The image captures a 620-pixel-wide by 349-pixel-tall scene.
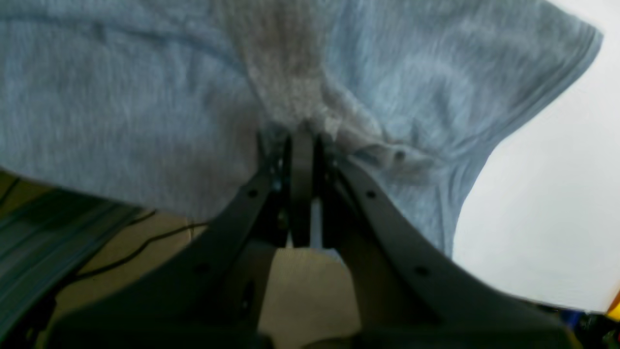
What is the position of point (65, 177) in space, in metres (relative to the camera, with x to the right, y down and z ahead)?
(-0.182, 0.002, 0.195)

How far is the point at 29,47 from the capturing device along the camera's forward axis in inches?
6.49

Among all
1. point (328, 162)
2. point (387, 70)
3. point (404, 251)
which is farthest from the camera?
point (387, 70)

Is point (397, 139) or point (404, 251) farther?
point (397, 139)

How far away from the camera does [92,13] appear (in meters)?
0.154

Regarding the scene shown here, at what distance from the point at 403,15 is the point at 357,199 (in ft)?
0.432

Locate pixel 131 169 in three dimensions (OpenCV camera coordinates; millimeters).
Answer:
(-131, -4, 193)

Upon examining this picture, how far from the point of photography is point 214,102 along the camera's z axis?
17.8cm

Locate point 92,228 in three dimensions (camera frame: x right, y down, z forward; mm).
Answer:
(-236, 57, 284)

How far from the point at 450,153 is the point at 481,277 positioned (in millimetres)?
149

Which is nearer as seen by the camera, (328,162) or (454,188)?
(328,162)

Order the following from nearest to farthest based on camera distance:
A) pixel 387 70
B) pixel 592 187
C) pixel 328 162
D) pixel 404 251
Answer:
1. pixel 404 251
2. pixel 328 162
3. pixel 387 70
4. pixel 592 187

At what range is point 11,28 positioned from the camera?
6.32 inches

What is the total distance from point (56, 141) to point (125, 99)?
0.207 ft

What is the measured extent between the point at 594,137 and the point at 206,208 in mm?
298

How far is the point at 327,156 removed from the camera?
10.1cm

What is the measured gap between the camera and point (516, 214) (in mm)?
220

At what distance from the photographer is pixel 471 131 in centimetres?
16.9

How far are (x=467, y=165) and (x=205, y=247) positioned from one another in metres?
0.182

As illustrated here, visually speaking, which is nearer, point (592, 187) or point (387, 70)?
point (387, 70)

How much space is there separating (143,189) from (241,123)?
91mm

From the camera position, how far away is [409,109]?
15.9 centimetres

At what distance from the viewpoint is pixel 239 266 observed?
6.3cm
